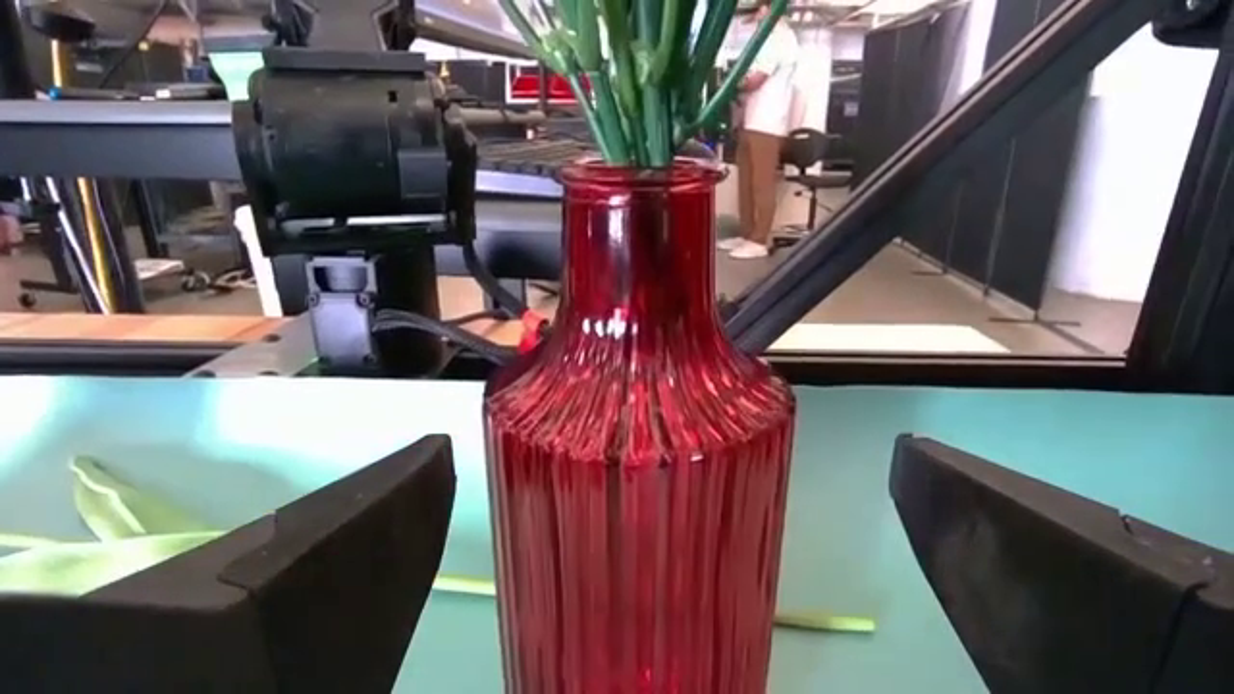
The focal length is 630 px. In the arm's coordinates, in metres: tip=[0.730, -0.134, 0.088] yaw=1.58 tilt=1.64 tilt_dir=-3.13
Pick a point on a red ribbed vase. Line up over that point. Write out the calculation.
Red ribbed vase: at (637, 504)
Spot straight below the gripper: (680, 461)
Error right in the picture ≈ -0.007 m
Error up in the picture ≈ -0.012 m
Picture right, in the arm's axes = (cos(yaw), sin(yaw)) = (cos(1.58), sin(1.58)) = (-0.009, 1.000)
Picture up, in the arm's axes = (-sin(yaw), cos(yaw)) = (-1.000, -0.009)
Move = error right × picture right + error up × picture up = -0.007 × (-0.009, 1.000) + (-0.012) × (-1.000, -0.009) = (0.012, -0.007) m
Target = tip + move = (0.730, -0.134) + (0.012, -0.007) = (0.742, -0.141) m
Distance to move = √(0.012² + (-0.007)²) = 0.014 m
Lined up already (within 0.02 m)? 0.014 < 0.02, so yes
